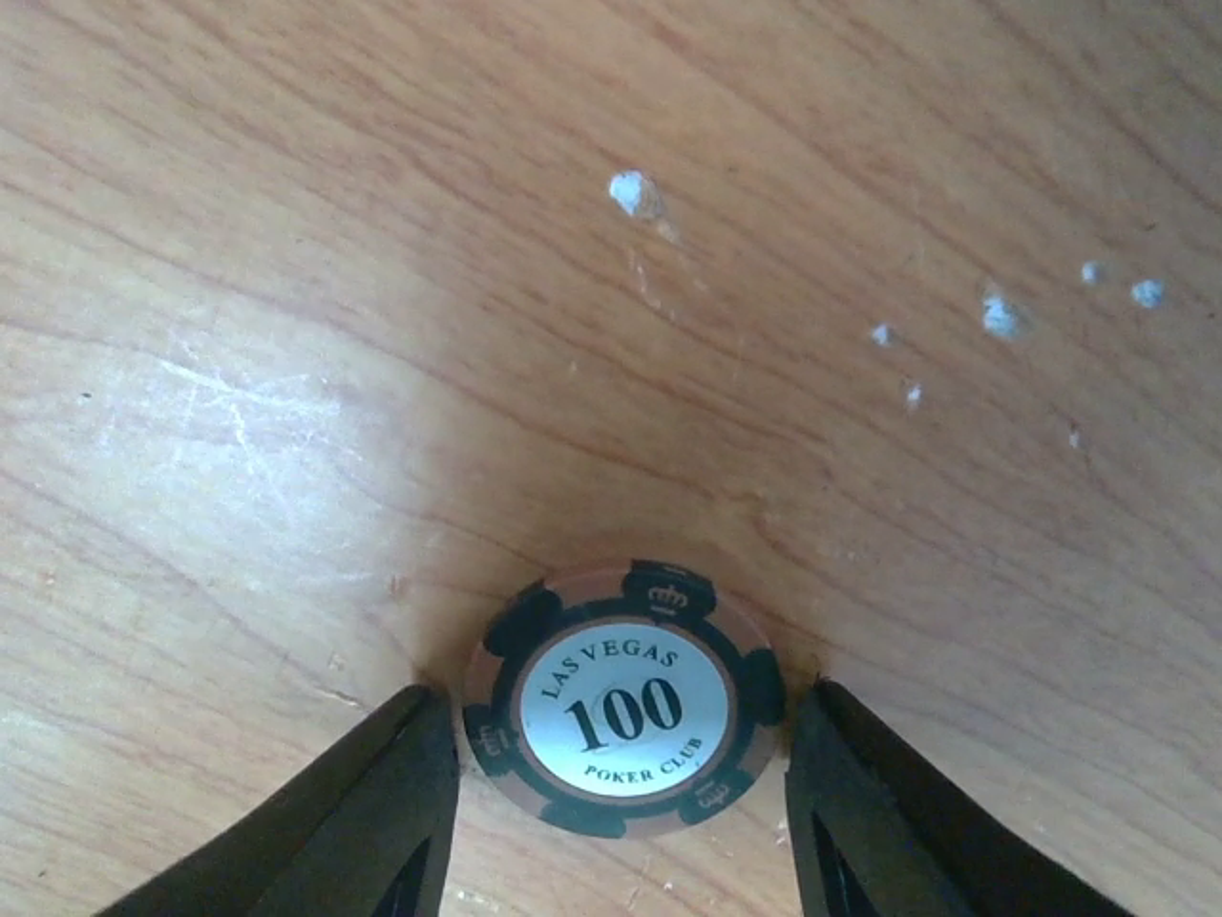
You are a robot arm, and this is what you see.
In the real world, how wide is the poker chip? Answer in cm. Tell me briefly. Looks like 3.9 centimetres.
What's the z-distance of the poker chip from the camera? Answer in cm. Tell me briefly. 8.8 centimetres from the camera.
